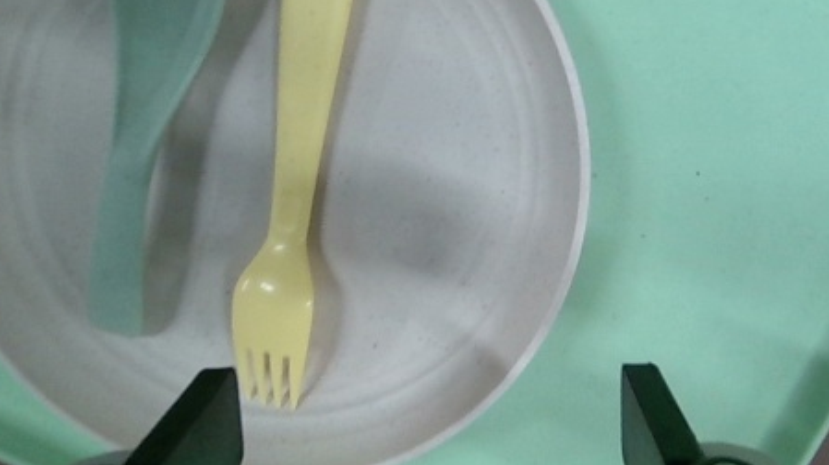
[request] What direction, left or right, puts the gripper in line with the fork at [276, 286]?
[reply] left
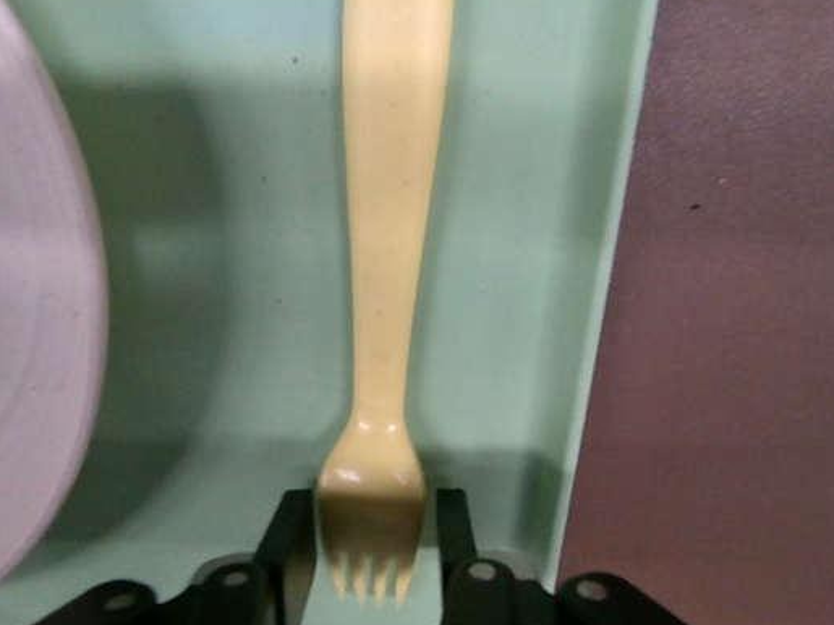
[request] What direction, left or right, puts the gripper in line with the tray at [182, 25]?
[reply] left
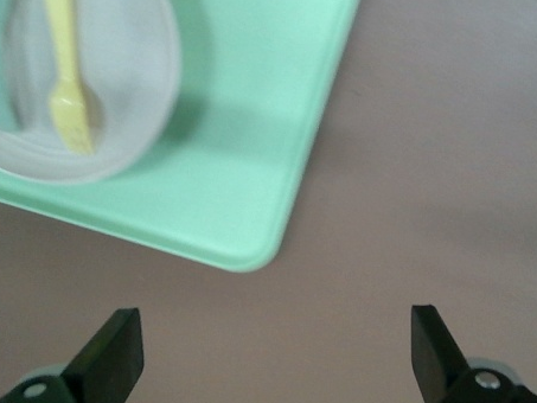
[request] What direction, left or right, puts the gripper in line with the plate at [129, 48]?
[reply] left
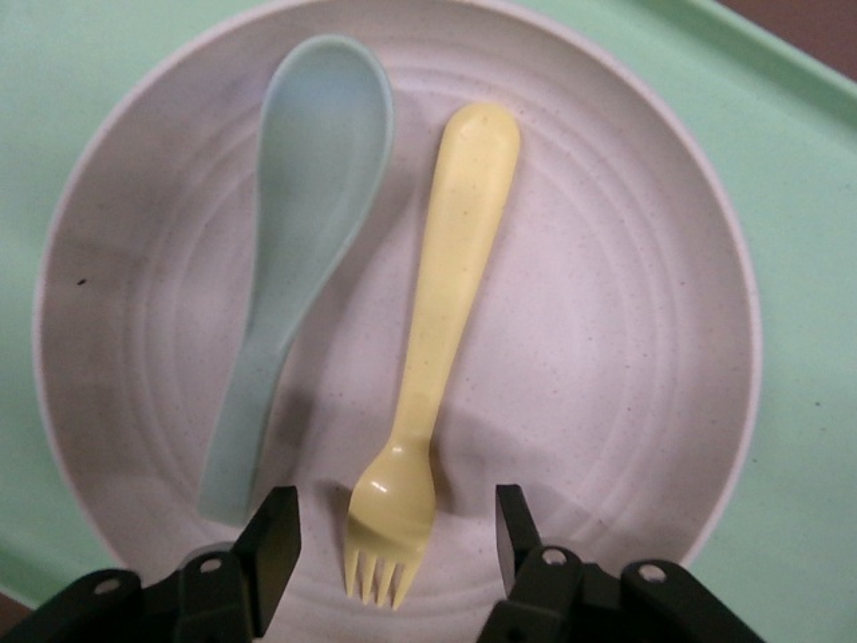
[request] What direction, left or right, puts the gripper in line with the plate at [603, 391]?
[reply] right
